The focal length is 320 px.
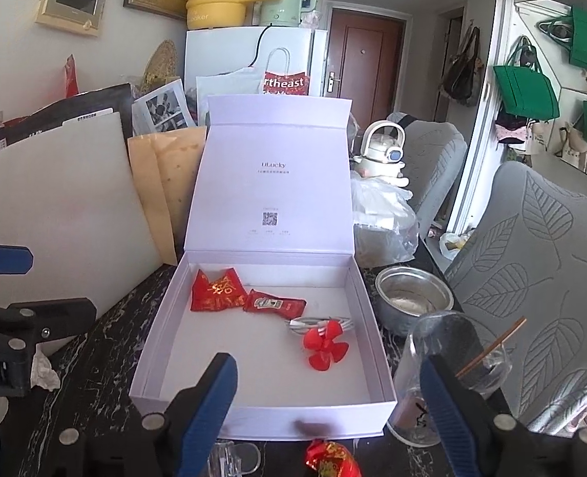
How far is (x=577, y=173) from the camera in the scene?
4.872 ft

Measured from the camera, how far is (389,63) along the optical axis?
349.2 cm

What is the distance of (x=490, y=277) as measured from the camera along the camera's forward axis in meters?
0.486

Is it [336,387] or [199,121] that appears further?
[199,121]

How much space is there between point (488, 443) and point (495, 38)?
87.80 inches

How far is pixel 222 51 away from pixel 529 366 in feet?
4.045

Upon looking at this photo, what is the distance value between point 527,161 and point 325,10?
2870 millimetres

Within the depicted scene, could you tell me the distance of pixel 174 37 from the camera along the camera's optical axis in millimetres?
986

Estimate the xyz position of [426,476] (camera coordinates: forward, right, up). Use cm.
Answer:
(20.0, 11.4, -20.8)

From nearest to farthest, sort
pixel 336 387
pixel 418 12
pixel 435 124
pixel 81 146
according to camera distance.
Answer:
1. pixel 336 387
2. pixel 81 146
3. pixel 435 124
4. pixel 418 12

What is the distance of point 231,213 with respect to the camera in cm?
42.0

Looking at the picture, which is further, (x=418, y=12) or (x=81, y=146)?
(x=418, y=12)

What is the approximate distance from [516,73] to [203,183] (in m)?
1.939

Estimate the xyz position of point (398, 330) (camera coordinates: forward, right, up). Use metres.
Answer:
(0.340, 0.121, -0.106)

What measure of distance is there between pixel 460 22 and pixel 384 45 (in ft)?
4.319

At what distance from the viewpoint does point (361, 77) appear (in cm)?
362.3

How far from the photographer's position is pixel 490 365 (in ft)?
0.675

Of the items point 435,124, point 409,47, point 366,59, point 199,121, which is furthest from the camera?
point 366,59

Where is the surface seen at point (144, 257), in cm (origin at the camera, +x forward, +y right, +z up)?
(43.0, -22.2, -2.4)

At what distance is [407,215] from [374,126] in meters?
0.225

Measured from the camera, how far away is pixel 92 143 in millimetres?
336

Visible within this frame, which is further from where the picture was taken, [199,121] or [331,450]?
[199,121]

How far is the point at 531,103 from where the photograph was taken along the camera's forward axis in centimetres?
134.2
